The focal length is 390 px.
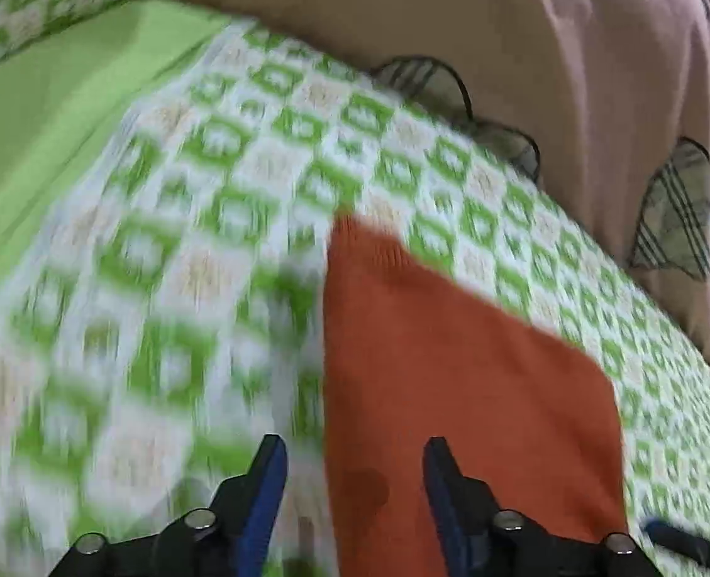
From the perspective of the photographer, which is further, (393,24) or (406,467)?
(393,24)

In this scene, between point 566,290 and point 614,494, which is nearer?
point 614,494

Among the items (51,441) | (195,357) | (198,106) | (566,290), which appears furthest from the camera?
(566,290)

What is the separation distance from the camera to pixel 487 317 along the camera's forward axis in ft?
0.791

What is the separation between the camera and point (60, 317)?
150 mm

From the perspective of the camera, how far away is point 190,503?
0.140 meters

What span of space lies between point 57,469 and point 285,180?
21.5cm

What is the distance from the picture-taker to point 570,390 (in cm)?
24.6

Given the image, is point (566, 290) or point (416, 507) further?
point (566, 290)

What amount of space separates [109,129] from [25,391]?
6.81 inches

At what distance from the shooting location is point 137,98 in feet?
0.743

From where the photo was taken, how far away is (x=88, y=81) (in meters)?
0.219

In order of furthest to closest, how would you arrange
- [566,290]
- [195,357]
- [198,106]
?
1. [566,290]
2. [198,106]
3. [195,357]

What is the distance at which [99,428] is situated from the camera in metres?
0.137

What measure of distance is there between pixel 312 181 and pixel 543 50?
0.757 feet

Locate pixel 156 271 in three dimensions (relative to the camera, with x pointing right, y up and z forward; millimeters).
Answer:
(-103, 12, 186)

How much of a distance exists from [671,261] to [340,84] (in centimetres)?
47.8

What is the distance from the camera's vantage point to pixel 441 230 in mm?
302

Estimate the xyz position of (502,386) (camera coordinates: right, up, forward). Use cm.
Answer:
(9.1, -5.8, 22.2)

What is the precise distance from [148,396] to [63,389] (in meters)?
0.043

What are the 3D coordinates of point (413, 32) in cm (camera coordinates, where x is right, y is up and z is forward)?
(5.0, 22.7, 28.6)

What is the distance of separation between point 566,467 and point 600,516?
0.055 m

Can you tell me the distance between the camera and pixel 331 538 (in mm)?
158
